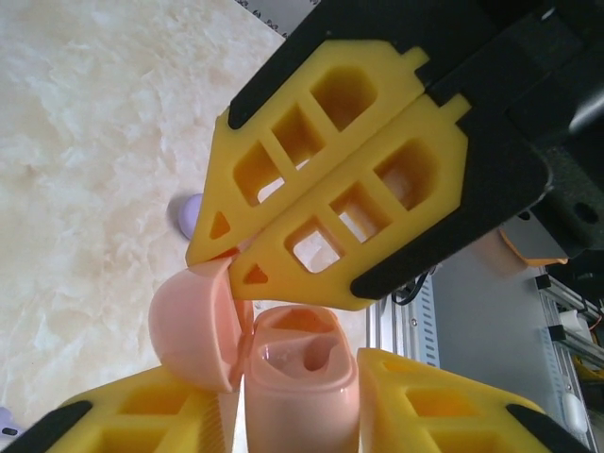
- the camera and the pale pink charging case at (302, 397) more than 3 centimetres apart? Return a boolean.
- true
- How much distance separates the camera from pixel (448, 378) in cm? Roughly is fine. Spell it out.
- seven centimetres
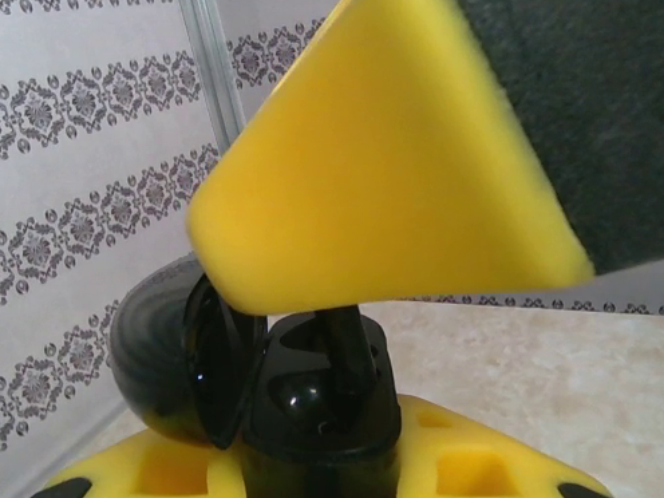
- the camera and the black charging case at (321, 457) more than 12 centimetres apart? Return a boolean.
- false
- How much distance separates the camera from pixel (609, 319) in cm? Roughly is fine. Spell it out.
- fifty-nine centimetres
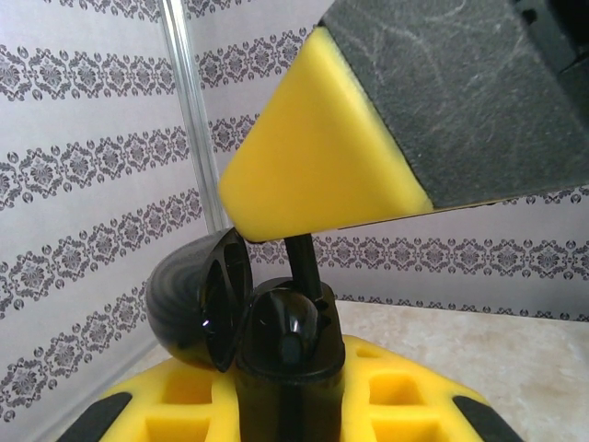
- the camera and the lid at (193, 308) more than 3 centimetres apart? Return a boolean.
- true
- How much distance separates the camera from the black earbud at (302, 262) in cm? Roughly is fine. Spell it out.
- nine centimetres
